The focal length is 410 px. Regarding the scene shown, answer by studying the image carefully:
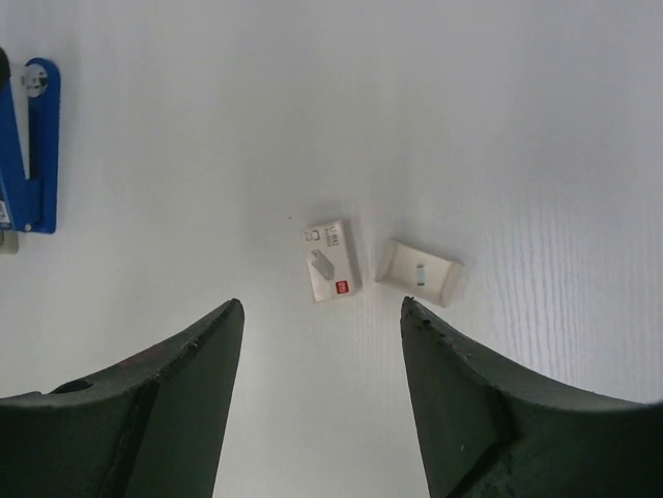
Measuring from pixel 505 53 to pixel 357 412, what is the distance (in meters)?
0.267

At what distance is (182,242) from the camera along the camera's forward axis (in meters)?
0.331

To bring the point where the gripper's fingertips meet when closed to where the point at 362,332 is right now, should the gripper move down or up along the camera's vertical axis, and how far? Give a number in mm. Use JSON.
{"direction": "down", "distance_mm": 38}

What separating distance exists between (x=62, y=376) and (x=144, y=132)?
238 millimetres

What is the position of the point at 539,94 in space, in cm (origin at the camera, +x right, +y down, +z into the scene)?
(13.2, -10.0, 25.6)

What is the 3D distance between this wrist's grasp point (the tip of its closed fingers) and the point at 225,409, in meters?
0.048

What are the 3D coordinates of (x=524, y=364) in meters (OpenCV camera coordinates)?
(0.129, 0.075, 0.268)

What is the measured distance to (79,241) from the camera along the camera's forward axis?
359 mm

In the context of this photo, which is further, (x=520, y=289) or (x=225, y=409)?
(x=520, y=289)

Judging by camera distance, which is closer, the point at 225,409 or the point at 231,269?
the point at 225,409

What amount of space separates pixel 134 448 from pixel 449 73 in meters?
0.278

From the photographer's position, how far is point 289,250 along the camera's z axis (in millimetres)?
307

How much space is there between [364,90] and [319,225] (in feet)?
0.328

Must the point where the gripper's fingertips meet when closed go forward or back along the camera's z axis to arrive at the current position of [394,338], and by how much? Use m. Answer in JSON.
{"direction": "forward", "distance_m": 0.141}

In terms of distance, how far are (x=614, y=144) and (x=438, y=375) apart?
23.0cm

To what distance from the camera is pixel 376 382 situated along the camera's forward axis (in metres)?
0.295

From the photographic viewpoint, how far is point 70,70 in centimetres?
35.0

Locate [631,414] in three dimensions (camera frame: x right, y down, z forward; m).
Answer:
(0.031, 0.017, 0.042)

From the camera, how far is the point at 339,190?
294 mm

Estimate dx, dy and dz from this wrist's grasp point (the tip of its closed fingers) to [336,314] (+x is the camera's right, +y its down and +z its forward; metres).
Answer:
(0.007, 0.026, 0.151)

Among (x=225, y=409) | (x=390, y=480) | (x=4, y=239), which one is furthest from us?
(x=4, y=239)

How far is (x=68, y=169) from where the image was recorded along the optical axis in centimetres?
35.7

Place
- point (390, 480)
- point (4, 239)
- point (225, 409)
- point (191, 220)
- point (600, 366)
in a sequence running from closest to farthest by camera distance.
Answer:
point (225, 409) → point (600, 366) → point (390, 480) → point (191, 220) → point (4, 239)

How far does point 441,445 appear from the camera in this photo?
97 mm

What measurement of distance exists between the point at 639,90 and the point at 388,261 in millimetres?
184

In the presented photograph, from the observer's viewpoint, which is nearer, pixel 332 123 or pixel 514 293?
pixel 514 293

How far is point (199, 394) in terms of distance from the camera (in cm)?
9.6
